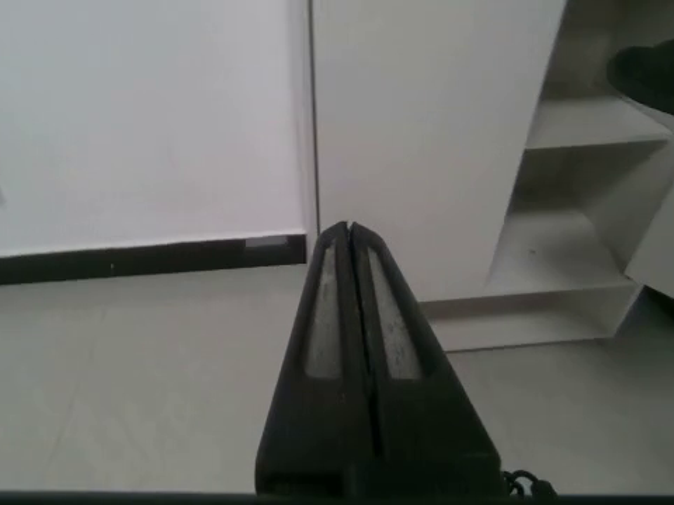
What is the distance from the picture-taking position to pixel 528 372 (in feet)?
2.559

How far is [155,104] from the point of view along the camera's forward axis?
2.306 ft

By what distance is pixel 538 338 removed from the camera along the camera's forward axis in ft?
2.698

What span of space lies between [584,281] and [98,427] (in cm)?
78.2

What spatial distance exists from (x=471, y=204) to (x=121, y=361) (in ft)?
2.015

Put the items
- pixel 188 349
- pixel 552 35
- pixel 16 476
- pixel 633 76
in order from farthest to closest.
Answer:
pixel 188 349, pixel 16 476, pixel 552 35, pixel 633 76

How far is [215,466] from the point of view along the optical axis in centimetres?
63.3

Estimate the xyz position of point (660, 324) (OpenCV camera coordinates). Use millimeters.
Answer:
(596, 134, 860)

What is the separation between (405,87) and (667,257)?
47.9 centimetres

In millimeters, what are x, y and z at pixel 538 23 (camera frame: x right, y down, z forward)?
(197, -226, 456)

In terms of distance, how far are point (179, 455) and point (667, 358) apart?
83.5 centimetres

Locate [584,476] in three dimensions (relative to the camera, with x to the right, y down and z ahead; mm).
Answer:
(358, 325, 665)

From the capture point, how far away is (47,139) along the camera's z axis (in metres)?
0.705

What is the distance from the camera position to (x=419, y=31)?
1.454 feet

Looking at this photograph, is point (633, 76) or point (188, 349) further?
point (188, 349)

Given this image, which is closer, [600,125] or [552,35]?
[552,35]

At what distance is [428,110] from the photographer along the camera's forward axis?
1.626 ft

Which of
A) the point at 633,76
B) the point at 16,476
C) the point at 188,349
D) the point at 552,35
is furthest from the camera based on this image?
the point at 188,349

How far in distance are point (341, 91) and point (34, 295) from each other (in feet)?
2.429

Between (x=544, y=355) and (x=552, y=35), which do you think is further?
(x=544, y=355)

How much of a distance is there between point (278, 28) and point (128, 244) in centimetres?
47.9

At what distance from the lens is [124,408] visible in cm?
68.7

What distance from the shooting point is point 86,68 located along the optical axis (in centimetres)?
65.6
